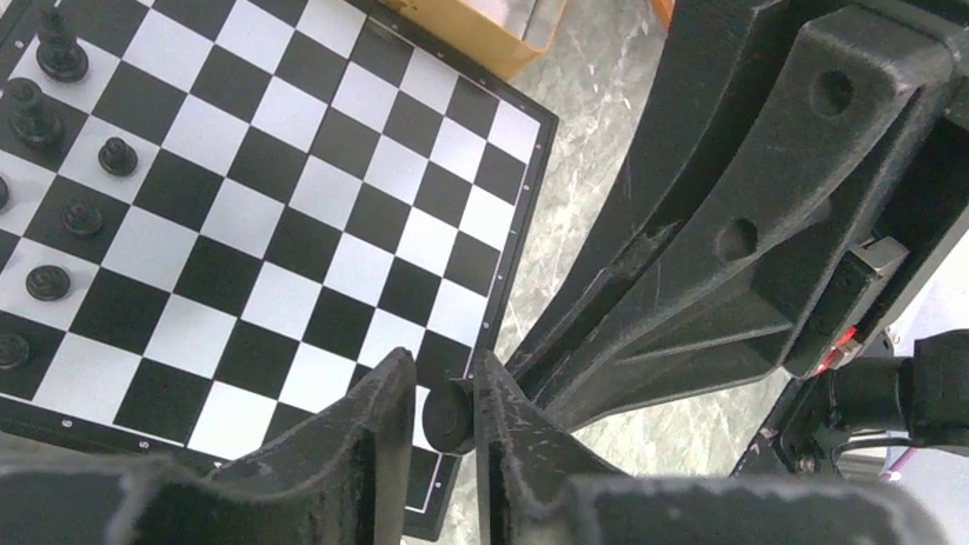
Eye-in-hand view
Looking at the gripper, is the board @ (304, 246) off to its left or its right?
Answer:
left
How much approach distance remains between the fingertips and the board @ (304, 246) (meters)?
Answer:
0.133
